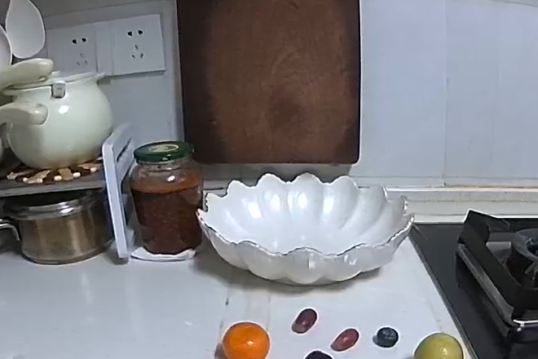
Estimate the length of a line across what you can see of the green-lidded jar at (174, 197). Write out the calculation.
Real size ~ 9.3 cm
Edge pixels: (133, 197), (201, 197)
Size in pixels = 201 - 133 = 68 px
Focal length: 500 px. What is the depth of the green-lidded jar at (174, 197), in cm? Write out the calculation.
Depth = focal length * real size / size in pixels = 500 * 9.3 / 68 = 68.4 cm
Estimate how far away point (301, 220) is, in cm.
75.5
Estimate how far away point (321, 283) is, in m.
0.596
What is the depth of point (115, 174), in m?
0.631
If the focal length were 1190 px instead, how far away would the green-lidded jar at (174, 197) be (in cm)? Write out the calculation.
Depth = focal length * real size / size in pixels = 1190 * 9.3 / 68 = 162.8 cm
